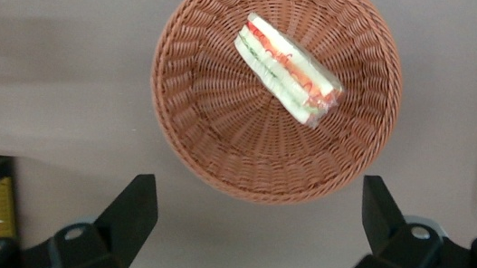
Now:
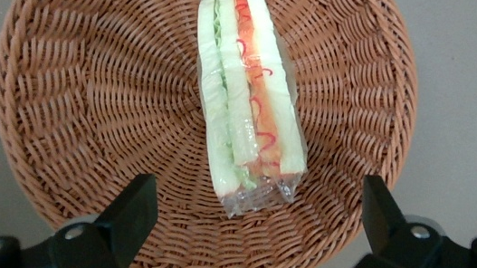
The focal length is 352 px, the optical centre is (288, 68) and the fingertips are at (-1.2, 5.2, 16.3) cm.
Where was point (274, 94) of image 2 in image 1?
[298, 64]
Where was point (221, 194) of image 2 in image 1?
[303, 122]
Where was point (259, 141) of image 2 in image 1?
[305, 89]
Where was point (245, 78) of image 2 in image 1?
[281, 66]
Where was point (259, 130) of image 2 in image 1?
[302, 85]
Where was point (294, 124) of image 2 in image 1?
[315, 70]
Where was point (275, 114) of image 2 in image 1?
[304, 72]
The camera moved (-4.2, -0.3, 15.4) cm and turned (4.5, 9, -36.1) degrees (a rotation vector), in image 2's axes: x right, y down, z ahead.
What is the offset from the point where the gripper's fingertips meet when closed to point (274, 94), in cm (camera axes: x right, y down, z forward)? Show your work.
In image 1: (298, 64)
Lens distortion: small
Corrected for the turn = (298, 64) rotated by (-4.5, -9, 36.1) degrees = (238, 80)
Disparity in x = 238 - 274 = -36 px
Pixels from centre = 238 - 288 = -50 px
Depth = (focal length × move right - pixels from centre × move ahead) / disparity = (352 × (-4.2) - (-50) × 15.4) / (-36) = (-1478.4 - (-770)) / (-36) = -708.4 / (-36) = 19.7 cm
Right of the camera = (x - centre x) × depth / focal length = (274 - 288) × 19.7 / 352 = -0.8 cm
Down from the camera = (y - centre y) × depth / focal length = (94 - 68) × 19.7 / 352 = 1.5 cm
Offset = (right, down, depth) - fingertips = (-0.8, 1.5, 19.7) - (-1.2, 5.2, 16.3) = (0.4, -3.7, 3.4) cm
Between the fingers? no
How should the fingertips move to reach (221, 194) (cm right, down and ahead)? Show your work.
In image 1: (303, 122)
Lens distortion: small
Corrected for the turn = (303, 122) rotated by (-4.5, -9, 36.1) degrees = (206, 131)
Disparity in y = 131 - 194 = -63 px
Pixels from centre = 131 - 68 = 63 px
Depth = (focal length × move down - pixels from centre × move ahead) / disparity = (352 × (-0.3) - 63 × 15.4) / (-63) = (-105.6 - 970.2) / (-63) = -1075.8 / (-63) = 17.1 cm
Right of the camera = (x - centre x) × depth / focal length = (221 - 288) × 17.1 / 352 = -3.3 cm
Down from the camera = (y - centre y) × depth / focal length = (194 - 68) × 17.1 / 352 = 6.1 cm
Offset = (right, down, depth) - fingertips = (-3.3, 6.1, 17.1) - (-1.2, 5.2, 16.3) = (-2.1, 0.9, 0.8) cm
Between the fingers? maybe
